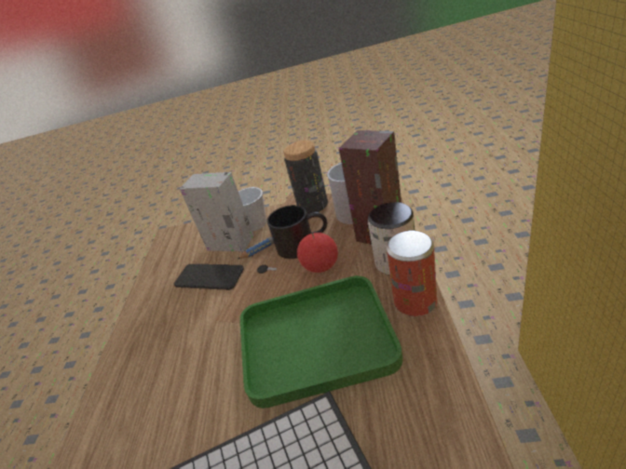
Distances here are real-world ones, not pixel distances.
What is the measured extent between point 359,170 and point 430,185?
5.351ft

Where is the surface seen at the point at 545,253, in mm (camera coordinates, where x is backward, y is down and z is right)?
(-1058, 46, 557)

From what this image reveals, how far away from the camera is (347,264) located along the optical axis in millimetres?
790

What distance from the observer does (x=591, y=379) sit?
956mm

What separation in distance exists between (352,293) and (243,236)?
290 mm

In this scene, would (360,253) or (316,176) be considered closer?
(360,253)

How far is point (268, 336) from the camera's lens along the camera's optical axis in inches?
26.84

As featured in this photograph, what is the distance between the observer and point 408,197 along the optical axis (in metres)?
2.212

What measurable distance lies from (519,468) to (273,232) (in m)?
0.911

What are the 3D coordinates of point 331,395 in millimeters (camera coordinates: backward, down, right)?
(-563, 217, 23)

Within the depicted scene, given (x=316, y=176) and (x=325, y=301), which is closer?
(x=325, y=301)

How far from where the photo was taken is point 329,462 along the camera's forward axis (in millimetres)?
490

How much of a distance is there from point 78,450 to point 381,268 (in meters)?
0.550

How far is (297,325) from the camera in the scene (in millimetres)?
689

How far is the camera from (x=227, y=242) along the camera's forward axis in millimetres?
887

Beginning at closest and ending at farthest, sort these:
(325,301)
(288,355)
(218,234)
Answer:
1. (288,355)
2. (325,301)
3. (218,234)

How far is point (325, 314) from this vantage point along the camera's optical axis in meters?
0.695
